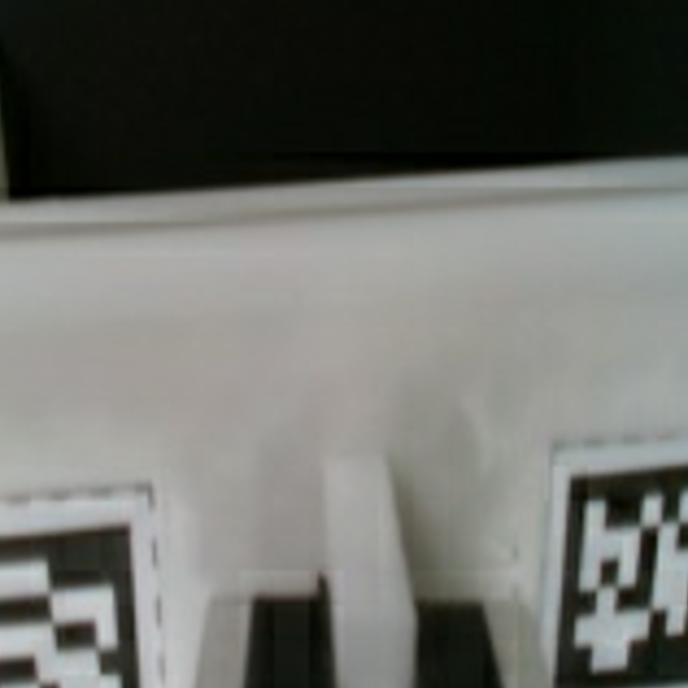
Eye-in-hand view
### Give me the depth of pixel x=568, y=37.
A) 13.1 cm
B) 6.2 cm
A

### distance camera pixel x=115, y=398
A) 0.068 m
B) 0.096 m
A

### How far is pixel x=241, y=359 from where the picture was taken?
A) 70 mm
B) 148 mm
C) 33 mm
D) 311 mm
A

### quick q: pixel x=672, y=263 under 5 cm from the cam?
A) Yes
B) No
B

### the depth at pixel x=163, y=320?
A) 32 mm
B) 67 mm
B

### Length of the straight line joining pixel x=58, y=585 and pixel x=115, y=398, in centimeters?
1.5 cm.

